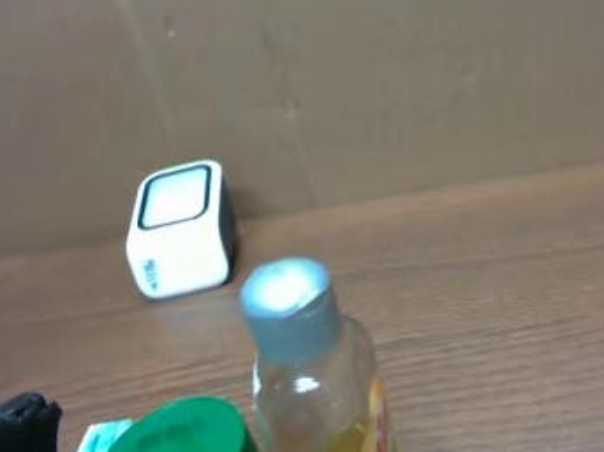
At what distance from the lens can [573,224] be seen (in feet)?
1.565

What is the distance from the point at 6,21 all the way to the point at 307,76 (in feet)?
1.098

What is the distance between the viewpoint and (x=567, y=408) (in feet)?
1.015

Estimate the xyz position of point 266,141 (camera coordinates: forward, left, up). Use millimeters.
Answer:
(641, 37, 94)

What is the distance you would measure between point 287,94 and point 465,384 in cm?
37.2

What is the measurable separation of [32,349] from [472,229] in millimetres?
417

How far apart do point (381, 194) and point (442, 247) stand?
150mm

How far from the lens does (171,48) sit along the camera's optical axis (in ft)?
2.018

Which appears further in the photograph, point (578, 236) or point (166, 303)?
point (166, 303)

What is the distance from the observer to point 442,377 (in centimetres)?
36.1

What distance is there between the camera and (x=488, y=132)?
580 millimetres

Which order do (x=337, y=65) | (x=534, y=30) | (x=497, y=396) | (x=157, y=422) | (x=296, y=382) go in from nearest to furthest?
1. (x=296, y=382)
2. (x=157, y=422)
3. (x=497, y=396)
4. (x=534, y=30)
5. (x=337, y=65)

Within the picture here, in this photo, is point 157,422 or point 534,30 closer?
point 157,422

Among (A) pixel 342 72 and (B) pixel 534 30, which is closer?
(B) pixel 534 30

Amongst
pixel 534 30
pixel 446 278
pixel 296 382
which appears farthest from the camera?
pixel 534 30

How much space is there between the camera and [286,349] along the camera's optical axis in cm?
18.9

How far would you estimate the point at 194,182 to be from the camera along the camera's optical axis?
589 mm

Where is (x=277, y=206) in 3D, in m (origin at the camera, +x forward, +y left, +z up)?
(0.677, 0.027, 0.023)

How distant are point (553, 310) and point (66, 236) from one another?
0.614 m

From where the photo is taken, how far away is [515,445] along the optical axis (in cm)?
29.9

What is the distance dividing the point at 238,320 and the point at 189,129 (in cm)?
26.1

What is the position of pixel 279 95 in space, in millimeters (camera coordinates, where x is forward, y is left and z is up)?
(613, 23, 139)

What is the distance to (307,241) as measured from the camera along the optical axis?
59.1 cm
